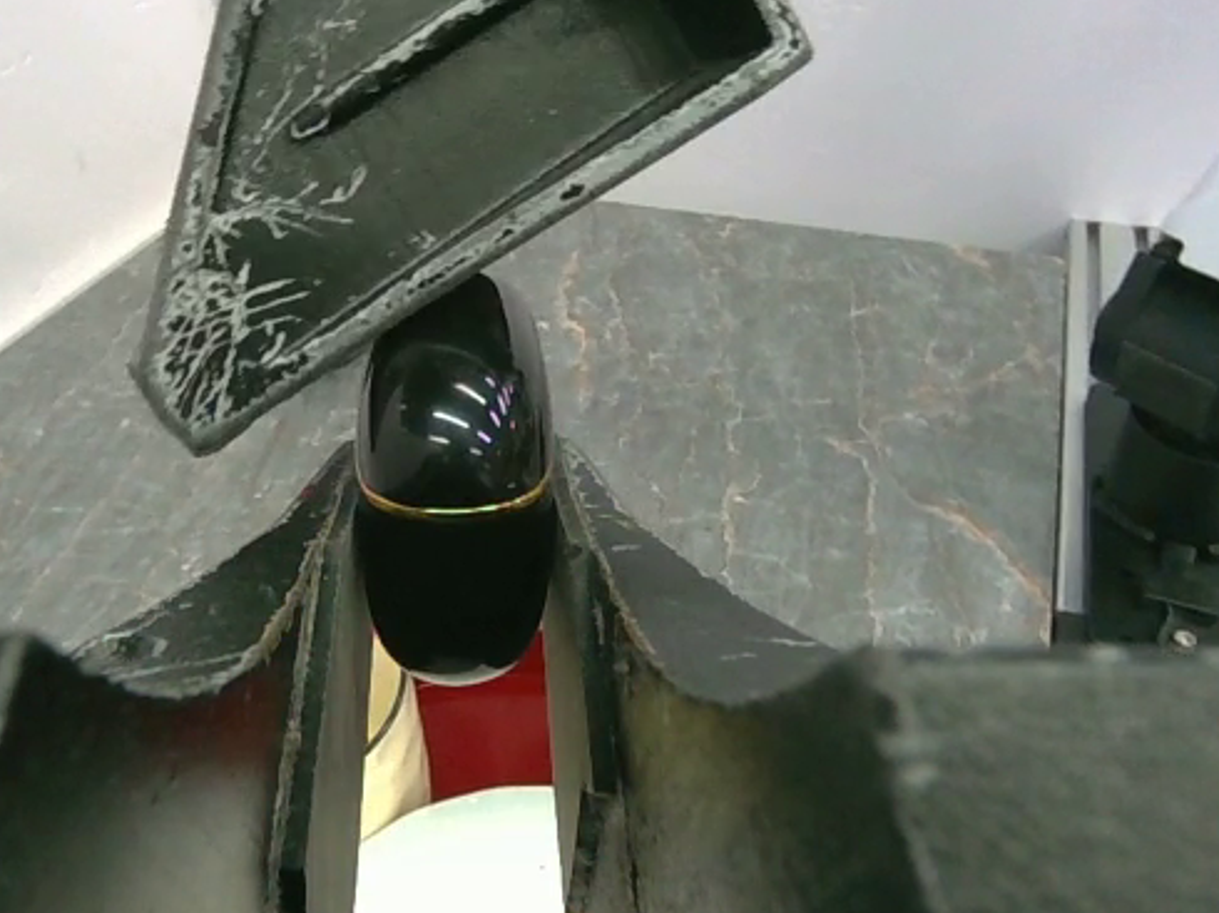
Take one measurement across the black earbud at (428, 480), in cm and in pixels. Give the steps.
Real size: about 2.3 cm
Opposite edges: (359, 480), (548, 480)
Size in pixels = 548 - 359 = 189 px
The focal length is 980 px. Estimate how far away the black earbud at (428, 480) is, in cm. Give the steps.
Distance from the camera = focal length * real size / size in pixels = 980 * 2.3 / 189 = 11.9 cm
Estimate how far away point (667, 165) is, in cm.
80.8
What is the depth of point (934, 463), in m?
0.529
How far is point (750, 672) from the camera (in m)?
0.068
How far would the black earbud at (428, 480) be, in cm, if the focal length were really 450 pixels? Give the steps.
Distance from the camera = focal length * real size / size in pixels = 450 * 2.3 / 189 = 5.5 cm
